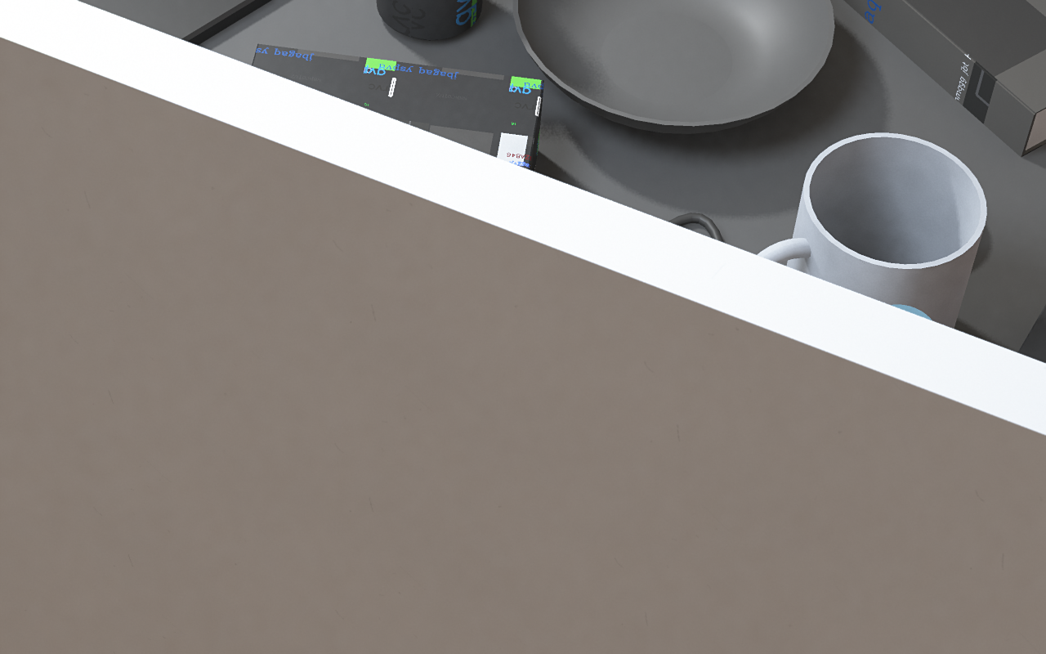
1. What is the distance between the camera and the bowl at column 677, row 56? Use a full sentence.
In camera coordinates, the bowl at column 677, row 56 has a depth of 1.42 m.
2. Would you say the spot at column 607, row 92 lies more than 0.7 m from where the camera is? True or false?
true
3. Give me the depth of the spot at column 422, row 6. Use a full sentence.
The spot at column 422, row 6 appears at a camera distance of 1.39 m.
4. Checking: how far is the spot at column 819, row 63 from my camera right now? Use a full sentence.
The camera's distance to the spot at column 819, row 63 comes out to 1.37 m.
